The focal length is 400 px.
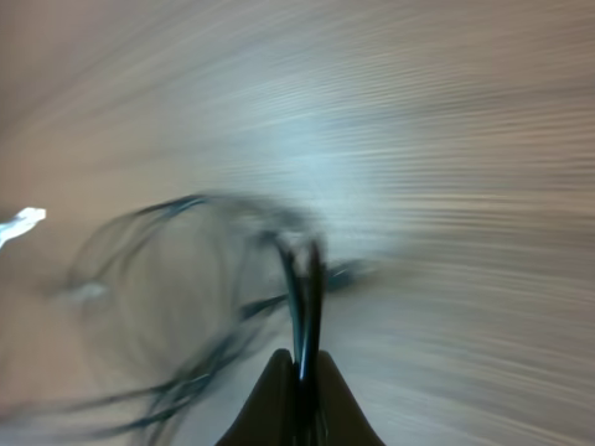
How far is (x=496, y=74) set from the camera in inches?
6.77

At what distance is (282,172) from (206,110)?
0.301 ft

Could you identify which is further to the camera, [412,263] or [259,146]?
[259,146]

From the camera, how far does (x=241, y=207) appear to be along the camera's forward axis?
0.280 metres

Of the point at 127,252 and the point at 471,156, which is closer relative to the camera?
the point at 471,156

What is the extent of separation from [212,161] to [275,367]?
237mm

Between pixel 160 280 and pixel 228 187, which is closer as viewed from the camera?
pixel 228 187

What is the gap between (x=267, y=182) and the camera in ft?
0.863

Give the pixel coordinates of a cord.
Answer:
[305, 296]

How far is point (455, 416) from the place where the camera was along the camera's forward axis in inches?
7.43

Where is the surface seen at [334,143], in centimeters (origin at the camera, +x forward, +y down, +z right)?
(22.8, -4.5, 2.1)

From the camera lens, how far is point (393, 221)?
0.677ft

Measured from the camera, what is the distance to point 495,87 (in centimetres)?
17.3

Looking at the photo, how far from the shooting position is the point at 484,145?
0.578 ft

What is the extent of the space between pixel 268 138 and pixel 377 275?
11.4 cm

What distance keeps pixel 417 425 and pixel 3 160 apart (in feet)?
2.321

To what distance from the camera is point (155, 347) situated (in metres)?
0.364

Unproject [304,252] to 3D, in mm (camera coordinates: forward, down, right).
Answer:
(246, 18, 4)
